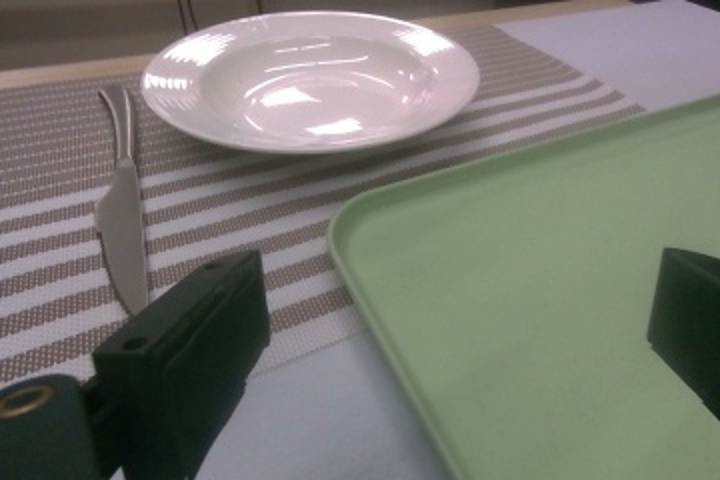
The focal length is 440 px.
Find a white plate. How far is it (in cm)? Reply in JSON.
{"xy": [309, 83], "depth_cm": 32.2}
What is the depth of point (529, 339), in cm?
17.8
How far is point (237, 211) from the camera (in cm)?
22.6
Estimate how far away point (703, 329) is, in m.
0.08
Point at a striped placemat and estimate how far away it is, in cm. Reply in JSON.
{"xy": [235, 201], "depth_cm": 23.1}
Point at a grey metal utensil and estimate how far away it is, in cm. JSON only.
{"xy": [121, 205], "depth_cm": 22.1}
